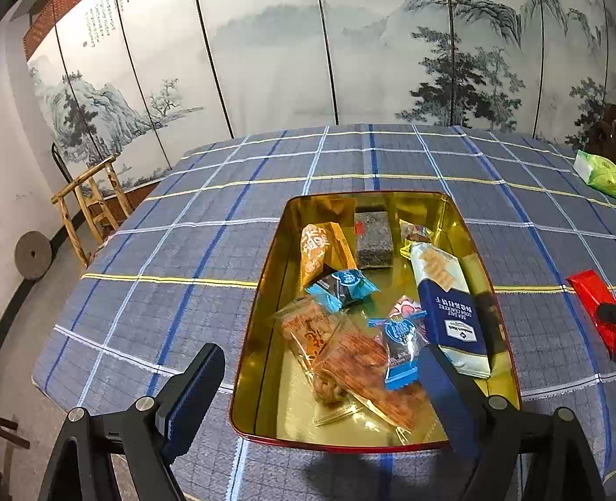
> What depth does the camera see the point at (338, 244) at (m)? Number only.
0.274
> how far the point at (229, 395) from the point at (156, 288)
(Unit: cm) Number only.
17.7
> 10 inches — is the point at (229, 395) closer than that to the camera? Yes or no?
yes
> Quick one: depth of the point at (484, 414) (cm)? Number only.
5.7
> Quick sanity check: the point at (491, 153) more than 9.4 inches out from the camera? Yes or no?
yes
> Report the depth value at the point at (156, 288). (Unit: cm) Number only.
29.6
